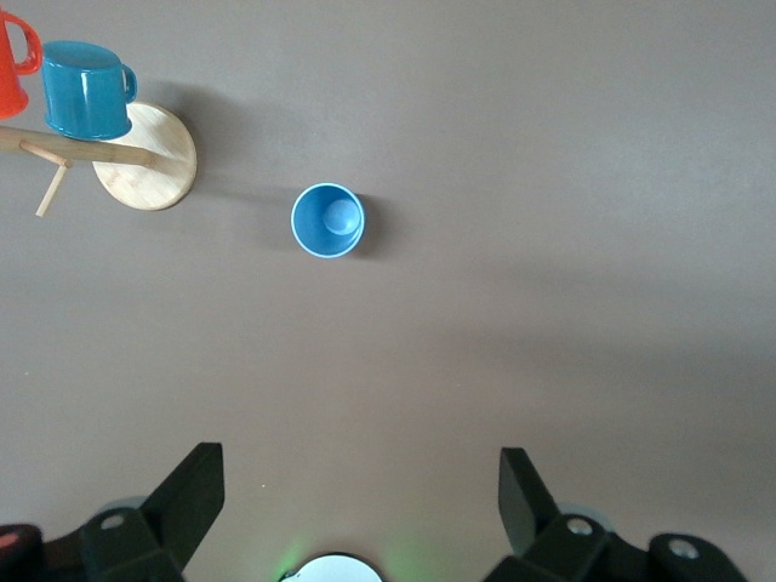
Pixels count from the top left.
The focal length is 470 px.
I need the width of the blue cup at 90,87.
0.085 m
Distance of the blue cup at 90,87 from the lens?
0.434 m
